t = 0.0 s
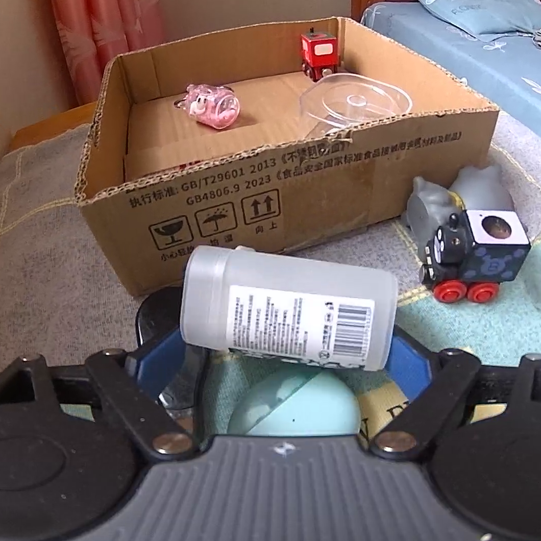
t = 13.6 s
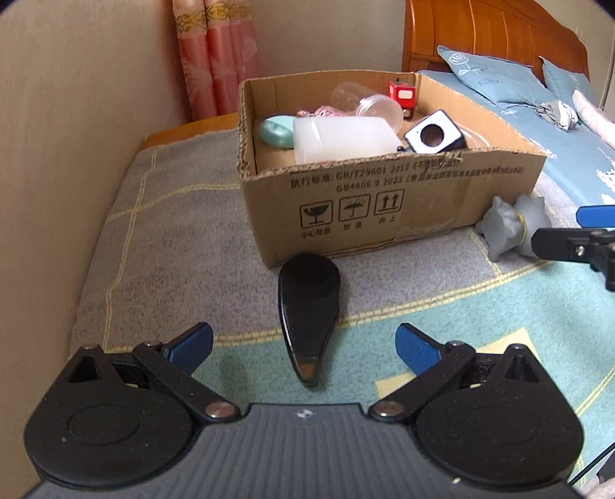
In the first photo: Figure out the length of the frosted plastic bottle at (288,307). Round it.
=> 8 centimetres
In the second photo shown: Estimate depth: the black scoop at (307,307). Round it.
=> 17 centimetres
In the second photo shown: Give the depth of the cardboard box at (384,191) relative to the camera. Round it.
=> 17 centimetres
